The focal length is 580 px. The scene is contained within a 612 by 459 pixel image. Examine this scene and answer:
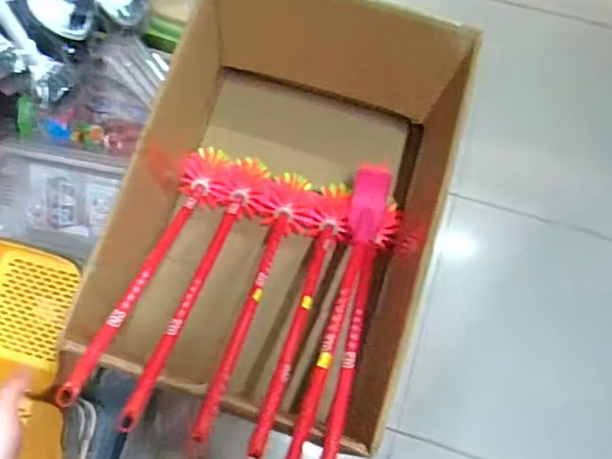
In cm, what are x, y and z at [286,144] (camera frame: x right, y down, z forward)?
(-3.8, -15.7, 107.7)

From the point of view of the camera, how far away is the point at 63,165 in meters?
1.105

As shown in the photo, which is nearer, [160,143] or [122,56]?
[160,143]

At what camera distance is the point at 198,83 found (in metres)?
0.925

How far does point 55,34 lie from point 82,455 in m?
0.733

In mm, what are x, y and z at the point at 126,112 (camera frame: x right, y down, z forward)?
(-379, -247, 1192)

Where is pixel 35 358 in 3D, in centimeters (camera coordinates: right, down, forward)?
(-48.9, 23.3, 99.9)

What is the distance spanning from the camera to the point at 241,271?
103.2cm

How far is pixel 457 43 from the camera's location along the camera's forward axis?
825mm

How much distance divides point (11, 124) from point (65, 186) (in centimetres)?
16.9

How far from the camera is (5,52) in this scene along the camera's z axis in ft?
2.588

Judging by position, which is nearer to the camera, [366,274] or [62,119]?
[366,274]

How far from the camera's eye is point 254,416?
668 mm

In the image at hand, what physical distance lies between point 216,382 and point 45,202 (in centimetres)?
65.8

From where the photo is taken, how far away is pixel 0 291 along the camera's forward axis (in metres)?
1.001

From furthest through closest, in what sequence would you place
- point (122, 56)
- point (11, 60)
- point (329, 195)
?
point (122, 56)
point (329, 195)
point (11, 60)

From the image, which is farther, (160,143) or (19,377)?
(160,143)

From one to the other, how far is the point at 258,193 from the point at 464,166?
211.9 cm

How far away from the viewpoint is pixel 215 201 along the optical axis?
0.960 meters

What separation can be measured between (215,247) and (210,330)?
0.261 m

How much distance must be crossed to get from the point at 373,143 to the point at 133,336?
20.70 inches

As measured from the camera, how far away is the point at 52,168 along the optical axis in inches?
43.38

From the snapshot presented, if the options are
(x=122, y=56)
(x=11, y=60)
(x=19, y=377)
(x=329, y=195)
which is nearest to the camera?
(x=19, y=377)
